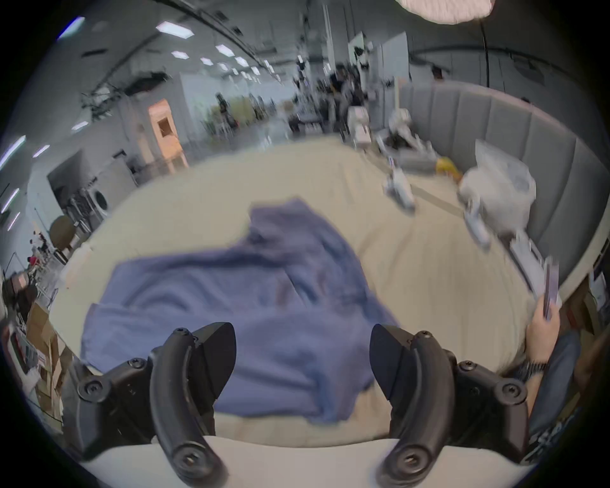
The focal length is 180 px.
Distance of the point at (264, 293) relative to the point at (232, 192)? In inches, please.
15.1 inches
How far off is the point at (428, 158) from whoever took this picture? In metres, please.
0.460 metres
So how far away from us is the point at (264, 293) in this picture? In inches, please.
9.7 inches
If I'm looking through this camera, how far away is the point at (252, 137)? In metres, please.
3.999 metres
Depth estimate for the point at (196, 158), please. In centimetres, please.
353.1 centimetres
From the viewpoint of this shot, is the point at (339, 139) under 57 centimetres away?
No
